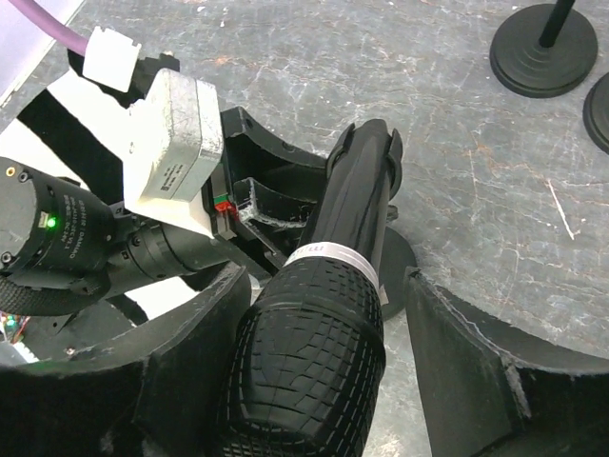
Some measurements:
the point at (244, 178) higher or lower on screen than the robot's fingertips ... Higher.
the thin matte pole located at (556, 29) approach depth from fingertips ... 345 mm.
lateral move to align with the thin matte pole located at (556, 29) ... Right: 234 mm.
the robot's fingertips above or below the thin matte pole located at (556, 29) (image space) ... Below.
